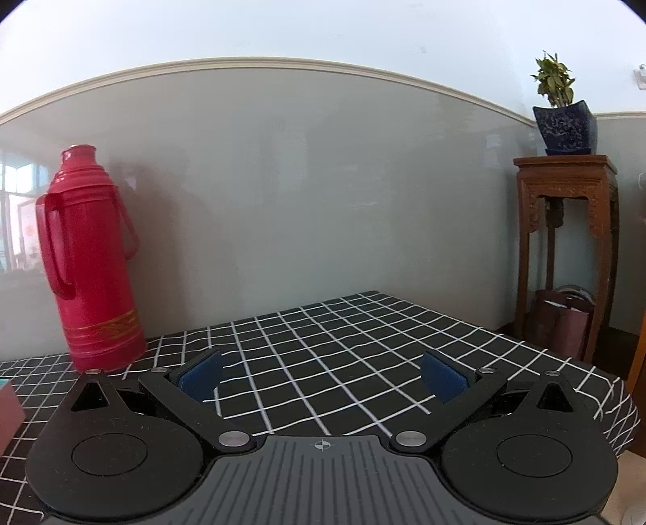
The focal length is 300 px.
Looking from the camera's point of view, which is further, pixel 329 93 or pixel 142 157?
pixel 329 93

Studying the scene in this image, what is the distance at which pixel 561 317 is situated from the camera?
664mm

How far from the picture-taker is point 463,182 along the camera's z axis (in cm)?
77.6

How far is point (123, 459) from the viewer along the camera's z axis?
4.2 centimetres

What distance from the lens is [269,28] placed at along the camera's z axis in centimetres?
51.4

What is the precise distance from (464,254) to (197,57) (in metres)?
0.86

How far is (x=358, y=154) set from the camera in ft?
2.09

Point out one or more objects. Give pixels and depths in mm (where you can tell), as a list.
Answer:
- potted plant (563, 121)
- carved wooden stand (564, 183): 599 mm

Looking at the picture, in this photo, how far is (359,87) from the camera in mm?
613

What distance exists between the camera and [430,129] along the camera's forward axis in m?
0.71

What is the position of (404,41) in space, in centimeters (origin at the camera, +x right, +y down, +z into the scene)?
(24.3, -69.0, 65.0)

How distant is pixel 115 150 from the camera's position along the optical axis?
44.2 centimetres

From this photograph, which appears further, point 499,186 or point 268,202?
point 499,186

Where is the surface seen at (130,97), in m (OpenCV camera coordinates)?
(-0.379, -0.361, 0.431)

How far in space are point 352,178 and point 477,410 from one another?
630mm

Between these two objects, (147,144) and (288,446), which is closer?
(288,446)

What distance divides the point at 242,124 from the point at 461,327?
21.38 inches

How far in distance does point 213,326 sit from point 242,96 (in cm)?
46.4
